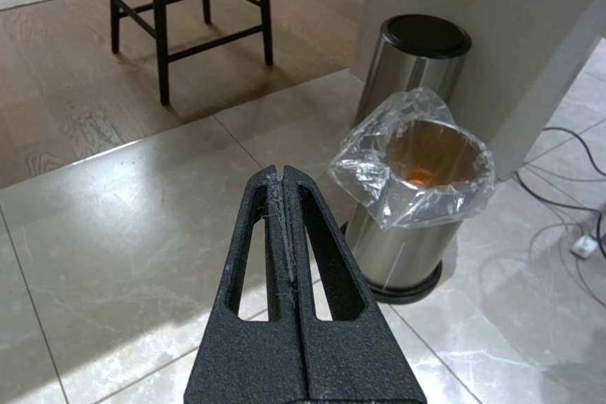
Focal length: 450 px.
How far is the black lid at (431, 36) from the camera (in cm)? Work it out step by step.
Physical span ≈ 20.6 cm
Edges: (381, 28), (471, 43)
Span in pixels = √((471 − 381)² + (43 − 28)²) = 91 px
Depth = focal length × physical span ÷ span in pixels = 450 × 20.6 ÷ 91 = 101.9 cm
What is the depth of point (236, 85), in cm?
149.6
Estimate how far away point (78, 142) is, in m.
1.281
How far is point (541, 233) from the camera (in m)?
1.070
